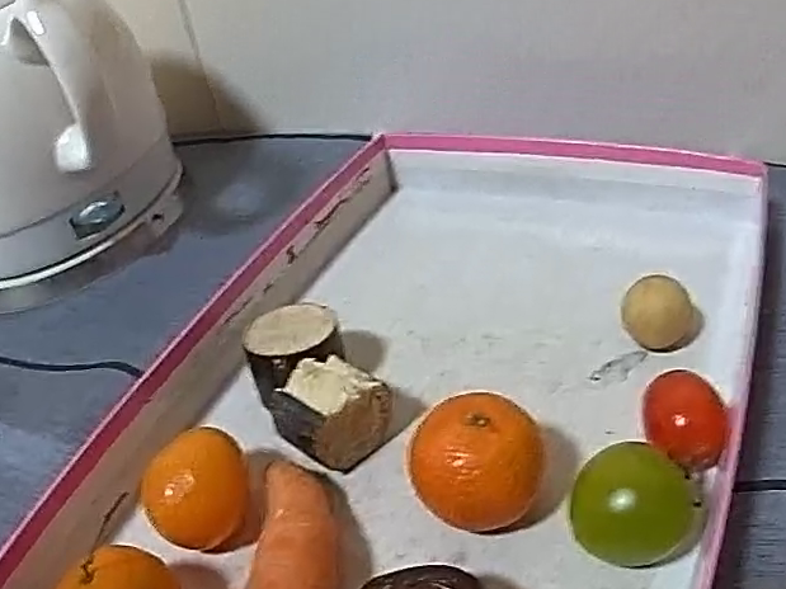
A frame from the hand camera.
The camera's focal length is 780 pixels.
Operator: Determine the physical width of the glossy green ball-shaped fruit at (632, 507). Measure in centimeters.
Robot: It's about 3.4 centimeters across.
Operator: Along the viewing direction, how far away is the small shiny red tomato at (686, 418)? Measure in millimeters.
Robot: It's roughly 219 millimeters from the lens.
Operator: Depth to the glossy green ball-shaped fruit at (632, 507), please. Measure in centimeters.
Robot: About 19.2 centimeters.
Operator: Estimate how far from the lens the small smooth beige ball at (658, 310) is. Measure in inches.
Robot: Estimated at 10.2 inches.
